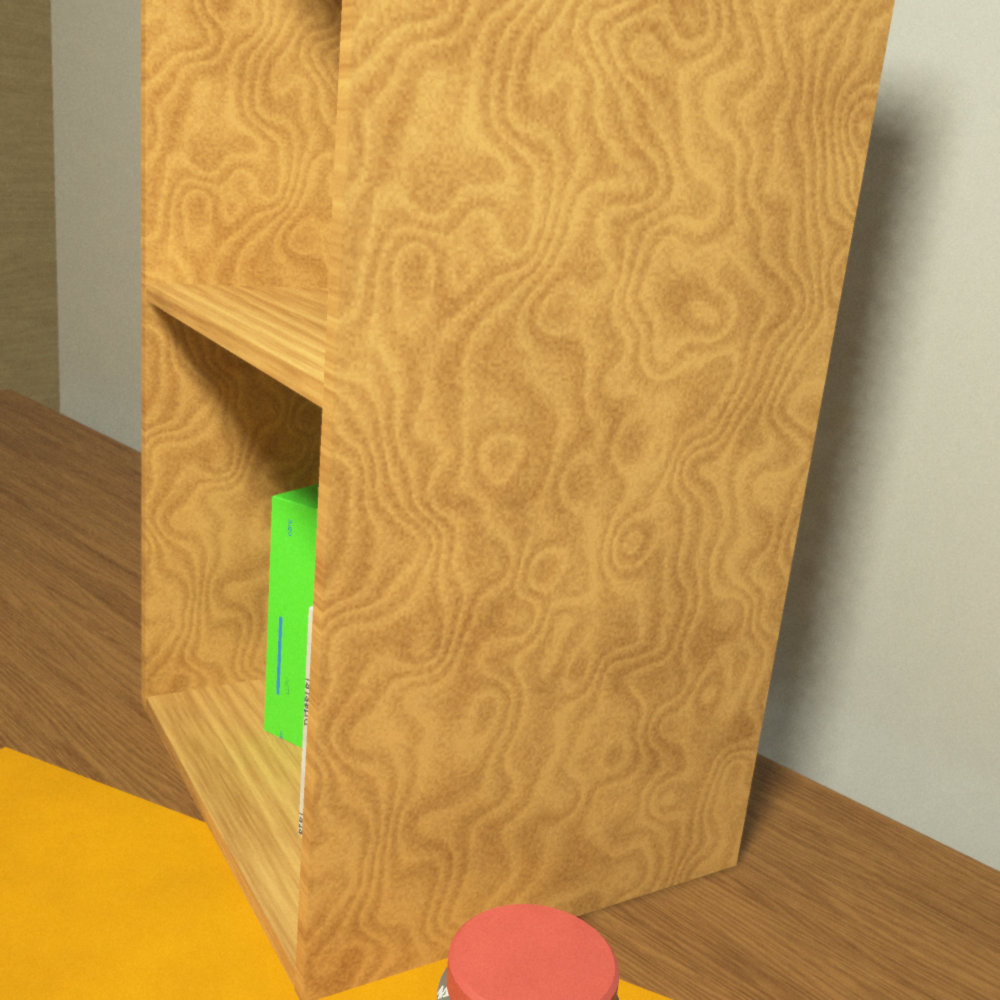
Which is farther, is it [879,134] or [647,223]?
[879,134]

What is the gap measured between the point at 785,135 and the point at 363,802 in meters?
0.375

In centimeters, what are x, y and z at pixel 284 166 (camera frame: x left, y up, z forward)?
(14.2, 22.0, 72.1)

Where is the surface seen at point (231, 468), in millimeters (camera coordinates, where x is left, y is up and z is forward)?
(188, 22, 765)

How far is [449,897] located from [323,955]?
0.069 metres

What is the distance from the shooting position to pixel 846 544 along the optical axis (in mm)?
831

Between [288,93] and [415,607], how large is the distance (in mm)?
390

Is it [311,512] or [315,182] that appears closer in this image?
[311,512]

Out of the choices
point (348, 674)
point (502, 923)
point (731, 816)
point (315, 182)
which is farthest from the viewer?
point (315, 182)

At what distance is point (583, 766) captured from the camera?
582mm

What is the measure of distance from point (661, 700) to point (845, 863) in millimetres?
202

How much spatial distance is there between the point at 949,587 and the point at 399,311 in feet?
1.671

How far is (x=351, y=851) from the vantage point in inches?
20.44

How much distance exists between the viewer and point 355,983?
54.6cm

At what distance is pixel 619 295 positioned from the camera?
50.2 centimetres

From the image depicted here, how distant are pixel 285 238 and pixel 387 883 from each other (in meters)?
0.424

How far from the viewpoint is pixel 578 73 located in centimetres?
45.7

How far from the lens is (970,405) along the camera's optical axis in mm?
751

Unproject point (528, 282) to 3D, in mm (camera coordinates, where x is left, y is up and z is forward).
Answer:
(-12, 94, 475)

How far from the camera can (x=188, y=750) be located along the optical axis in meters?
0.722

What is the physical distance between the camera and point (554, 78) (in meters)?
0.452

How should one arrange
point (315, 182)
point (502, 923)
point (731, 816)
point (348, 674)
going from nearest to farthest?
point (502, 923)
point (348, 674)
point (731, 816)
point (315, 182)

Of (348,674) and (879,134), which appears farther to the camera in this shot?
(879,134)
